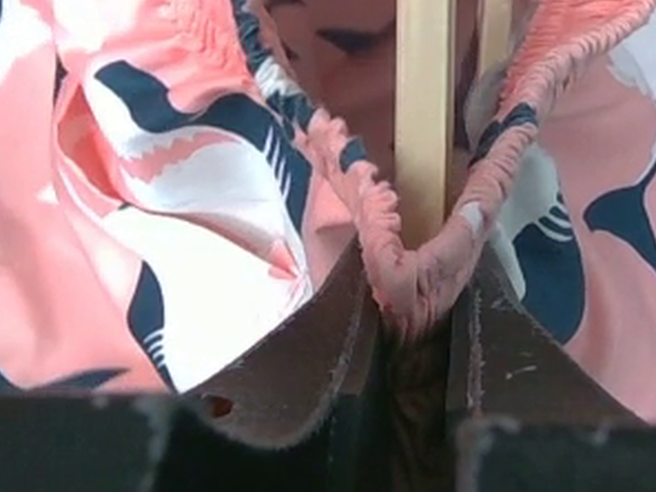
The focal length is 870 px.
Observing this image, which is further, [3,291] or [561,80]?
[3,291]

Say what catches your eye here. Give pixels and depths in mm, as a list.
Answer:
- soft pink leaf-print shorts [207, 98]: 165 mm

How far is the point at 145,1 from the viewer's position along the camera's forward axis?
178mm

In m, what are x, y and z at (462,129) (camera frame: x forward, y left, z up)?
(0.134, -0.021, 0.018)

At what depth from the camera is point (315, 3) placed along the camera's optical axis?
158 millimetres

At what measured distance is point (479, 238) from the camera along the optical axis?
0.370ft

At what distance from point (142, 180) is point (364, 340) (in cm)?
9.1

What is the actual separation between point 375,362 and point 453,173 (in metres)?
0.038

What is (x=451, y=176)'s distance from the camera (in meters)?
0.120

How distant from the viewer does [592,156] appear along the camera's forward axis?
0.185 metres

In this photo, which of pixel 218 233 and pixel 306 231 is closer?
pixel 306 231

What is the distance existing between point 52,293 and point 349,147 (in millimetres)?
246

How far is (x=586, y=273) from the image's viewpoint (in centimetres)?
18.4

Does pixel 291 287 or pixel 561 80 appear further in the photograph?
pixel 291 287

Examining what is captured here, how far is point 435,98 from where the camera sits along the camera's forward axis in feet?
0.370

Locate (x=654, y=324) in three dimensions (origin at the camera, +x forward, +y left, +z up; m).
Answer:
(0.197, -0.076, -0.019)

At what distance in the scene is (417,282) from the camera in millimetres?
108

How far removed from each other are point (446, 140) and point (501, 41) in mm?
40
